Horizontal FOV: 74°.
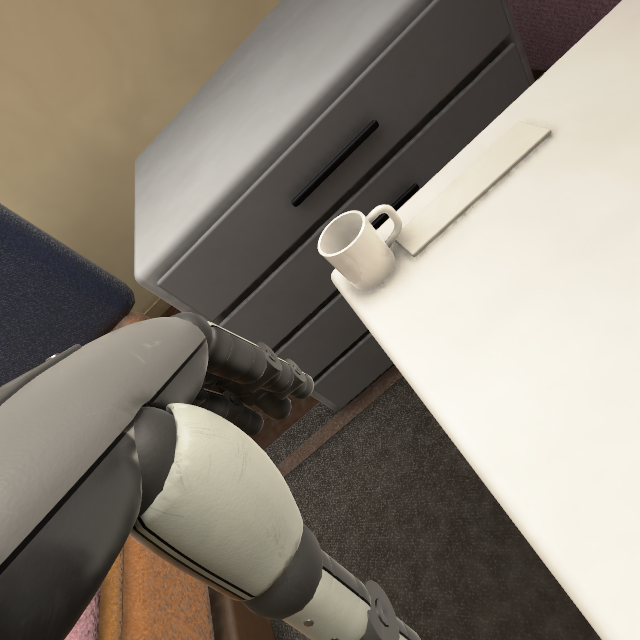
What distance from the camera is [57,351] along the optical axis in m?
1.890

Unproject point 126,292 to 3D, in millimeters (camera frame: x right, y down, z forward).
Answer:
(-875, -124, 1909)

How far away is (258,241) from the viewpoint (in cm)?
101.6

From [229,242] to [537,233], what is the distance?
0.698m

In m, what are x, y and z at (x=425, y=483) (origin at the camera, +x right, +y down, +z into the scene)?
(0.296, 0.459, 1.185)

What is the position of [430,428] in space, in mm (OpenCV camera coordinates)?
(330, 324, 1262)

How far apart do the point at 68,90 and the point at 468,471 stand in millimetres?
2509

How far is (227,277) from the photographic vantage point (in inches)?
40.96

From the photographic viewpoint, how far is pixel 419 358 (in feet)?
1.576

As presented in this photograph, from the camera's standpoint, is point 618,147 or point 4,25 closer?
point 618,147

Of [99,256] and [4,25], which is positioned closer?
[4,25]

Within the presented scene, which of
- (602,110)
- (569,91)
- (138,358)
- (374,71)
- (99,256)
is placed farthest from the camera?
(99,256)

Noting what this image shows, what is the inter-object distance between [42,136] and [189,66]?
0.853 meters

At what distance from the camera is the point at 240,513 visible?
74 millimetres

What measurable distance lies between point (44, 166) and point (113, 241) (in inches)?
20.62

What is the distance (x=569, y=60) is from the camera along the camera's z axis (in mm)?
586

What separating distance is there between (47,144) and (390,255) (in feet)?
7.926

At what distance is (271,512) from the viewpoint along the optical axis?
79 mm

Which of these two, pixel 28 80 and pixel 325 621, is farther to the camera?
pixel 28 80

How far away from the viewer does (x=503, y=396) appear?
1.309ft

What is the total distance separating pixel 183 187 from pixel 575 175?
0.942 metres

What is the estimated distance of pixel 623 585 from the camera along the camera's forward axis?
283 mm

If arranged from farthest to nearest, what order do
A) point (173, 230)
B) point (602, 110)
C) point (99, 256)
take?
point (99, 256) → point (173, 230) → point (602, 110)
